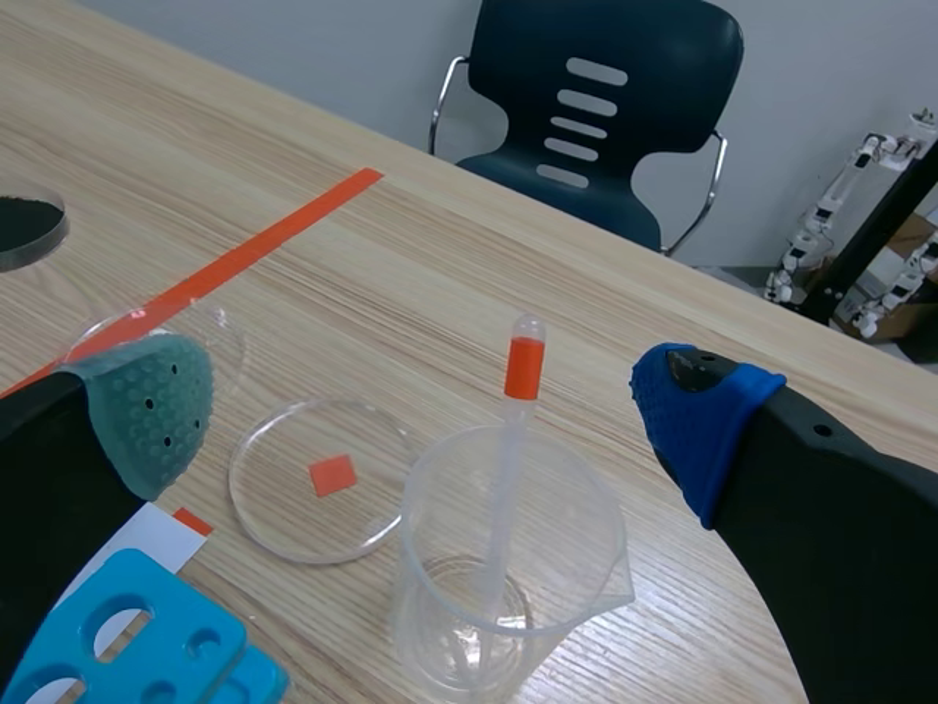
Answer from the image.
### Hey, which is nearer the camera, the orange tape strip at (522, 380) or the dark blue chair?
orange tape strip

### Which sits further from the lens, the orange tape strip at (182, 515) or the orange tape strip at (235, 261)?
orange tape strip at (235, 261)

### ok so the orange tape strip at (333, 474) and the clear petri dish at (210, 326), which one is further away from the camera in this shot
clear petri dish

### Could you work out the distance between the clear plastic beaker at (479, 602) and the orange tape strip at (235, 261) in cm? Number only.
27.2

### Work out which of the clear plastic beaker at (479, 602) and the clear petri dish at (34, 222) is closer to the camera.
clear plastic beaker

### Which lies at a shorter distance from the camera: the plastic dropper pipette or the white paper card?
plastic dropper pipette

